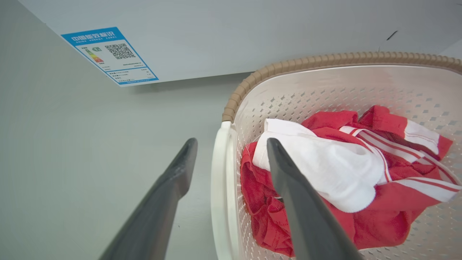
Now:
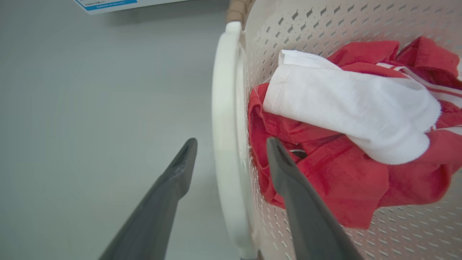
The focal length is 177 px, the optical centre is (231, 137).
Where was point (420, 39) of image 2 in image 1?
[374, 107]
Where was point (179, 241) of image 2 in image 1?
out of view
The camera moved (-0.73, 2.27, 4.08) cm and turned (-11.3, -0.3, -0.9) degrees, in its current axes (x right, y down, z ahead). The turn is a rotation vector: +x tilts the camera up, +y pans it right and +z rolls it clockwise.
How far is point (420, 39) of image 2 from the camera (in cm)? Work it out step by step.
In image 1: (374, 107)
Lens distortion: too large to triangulate
Estimated depth ≈ 16.3 cm
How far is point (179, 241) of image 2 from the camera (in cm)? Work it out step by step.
In image 1: out of view, so can't triangulate
Estimated depth ≈ 23.1 cm
